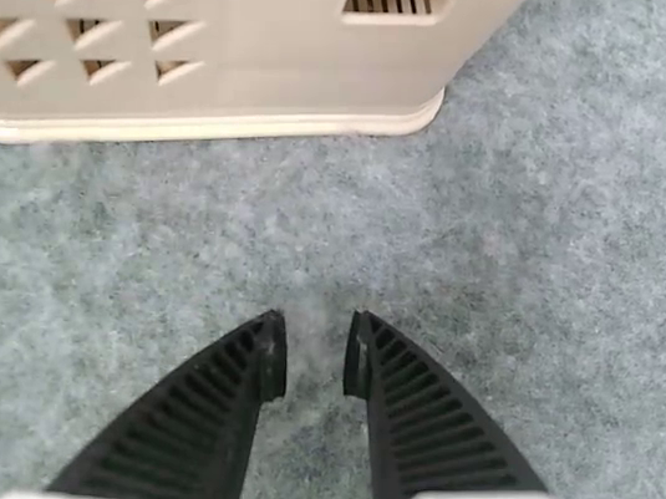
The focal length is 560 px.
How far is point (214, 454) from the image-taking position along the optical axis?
0.088 meters

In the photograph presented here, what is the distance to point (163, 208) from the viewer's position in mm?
152

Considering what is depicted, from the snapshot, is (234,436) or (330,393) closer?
(234,436)

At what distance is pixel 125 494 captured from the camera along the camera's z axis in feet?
0.257

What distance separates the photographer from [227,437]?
0.092 meters

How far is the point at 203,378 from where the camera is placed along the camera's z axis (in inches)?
4.20

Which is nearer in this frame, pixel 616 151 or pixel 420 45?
pixel 420 45

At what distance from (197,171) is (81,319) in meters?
0.049

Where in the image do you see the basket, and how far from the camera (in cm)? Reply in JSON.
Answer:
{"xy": [169, 55], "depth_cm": 12.1}

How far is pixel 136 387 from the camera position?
0.141m

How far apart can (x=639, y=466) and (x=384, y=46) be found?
13.9cm

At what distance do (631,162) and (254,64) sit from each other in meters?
0.134

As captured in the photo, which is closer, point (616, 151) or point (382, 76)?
point (382, 76)

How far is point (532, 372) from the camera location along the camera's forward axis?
0.164 m

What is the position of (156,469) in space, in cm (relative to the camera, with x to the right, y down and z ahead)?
(-2.6, 3.3, 8.4)

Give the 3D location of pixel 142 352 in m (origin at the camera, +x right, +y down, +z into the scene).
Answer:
(-0.048, 0.026, 0.143)

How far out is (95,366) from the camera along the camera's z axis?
0.140m

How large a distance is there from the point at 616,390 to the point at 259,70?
0.451ft
